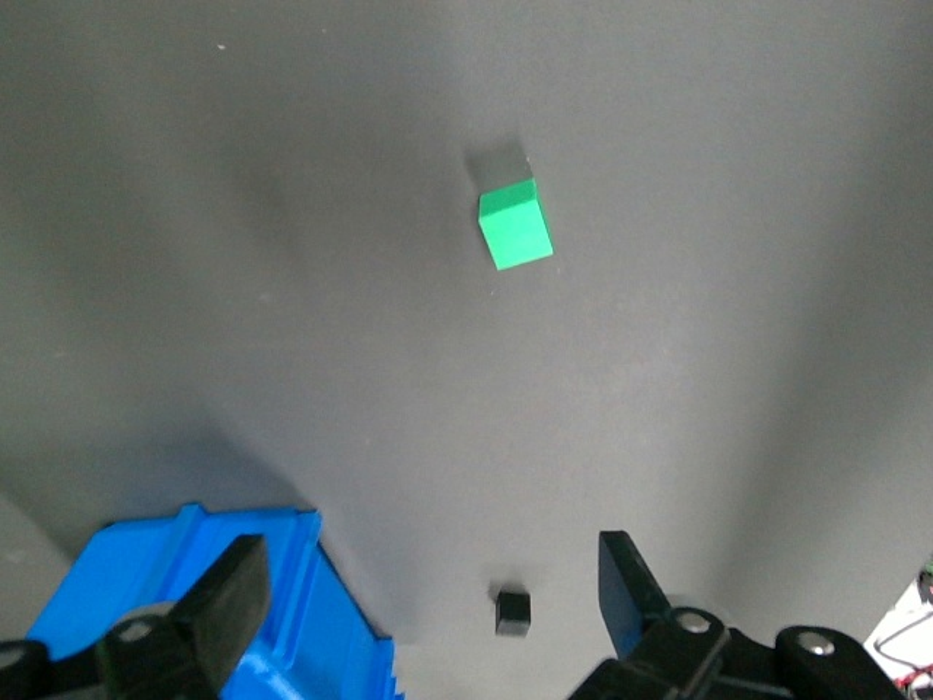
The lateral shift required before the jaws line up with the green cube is 3 centimetres to the right.
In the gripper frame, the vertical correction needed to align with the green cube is 12 centimetres up.
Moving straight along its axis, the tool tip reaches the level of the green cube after 17 centimetres.
